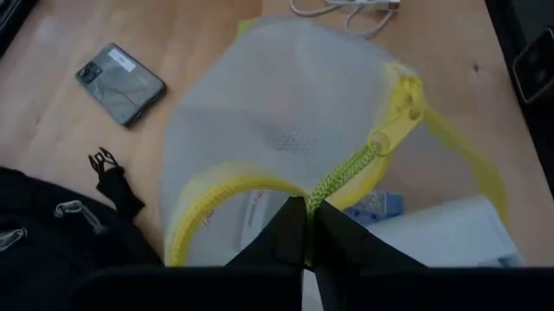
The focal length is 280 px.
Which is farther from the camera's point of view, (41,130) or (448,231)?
(41,130)

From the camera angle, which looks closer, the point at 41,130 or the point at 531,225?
the point at 531,225

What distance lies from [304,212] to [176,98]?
299 millimetres

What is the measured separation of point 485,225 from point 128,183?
31.9 centimetres

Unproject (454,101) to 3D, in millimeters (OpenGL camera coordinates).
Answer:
(159, 51, -251)

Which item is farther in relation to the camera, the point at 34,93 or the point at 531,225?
the point at 34,93

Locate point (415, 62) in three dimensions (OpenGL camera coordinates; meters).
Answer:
(0.137, 0.096, -0.279)

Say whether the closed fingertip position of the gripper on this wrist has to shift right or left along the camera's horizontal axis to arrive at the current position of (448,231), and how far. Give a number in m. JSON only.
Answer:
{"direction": "right", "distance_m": 0.096}

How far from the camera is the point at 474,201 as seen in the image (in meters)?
0.179

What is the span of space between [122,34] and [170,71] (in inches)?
5.62

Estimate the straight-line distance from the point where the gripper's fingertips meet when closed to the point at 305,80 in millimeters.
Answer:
93

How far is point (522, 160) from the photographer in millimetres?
218

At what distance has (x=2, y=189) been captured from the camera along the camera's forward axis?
290mm

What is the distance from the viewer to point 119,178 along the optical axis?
0.300m

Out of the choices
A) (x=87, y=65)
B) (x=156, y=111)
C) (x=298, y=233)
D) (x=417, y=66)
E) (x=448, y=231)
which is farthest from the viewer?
(x=87, y=65)

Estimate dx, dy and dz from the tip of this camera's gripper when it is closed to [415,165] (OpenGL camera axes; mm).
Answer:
(106, 13, -127)

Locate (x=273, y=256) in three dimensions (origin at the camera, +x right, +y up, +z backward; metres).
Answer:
(-0.001, -0.021, -0.061)

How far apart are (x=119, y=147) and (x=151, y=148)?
4.7cm

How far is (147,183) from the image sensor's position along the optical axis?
29.7cm

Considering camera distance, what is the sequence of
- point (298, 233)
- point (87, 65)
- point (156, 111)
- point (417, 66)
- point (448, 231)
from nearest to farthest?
point (298, 233), point (448, 231), point (417, 66), point (156, 111), point (87, 65)

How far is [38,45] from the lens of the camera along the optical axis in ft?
1.557

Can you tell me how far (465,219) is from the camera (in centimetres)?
17.4

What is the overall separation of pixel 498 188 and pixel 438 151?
0.050 metres

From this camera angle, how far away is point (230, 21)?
1.237 ft

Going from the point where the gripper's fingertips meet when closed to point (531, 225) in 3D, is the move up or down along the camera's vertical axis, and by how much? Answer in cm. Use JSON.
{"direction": "down", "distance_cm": 3.0}

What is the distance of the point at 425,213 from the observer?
184 mm

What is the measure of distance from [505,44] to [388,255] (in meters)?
0.304
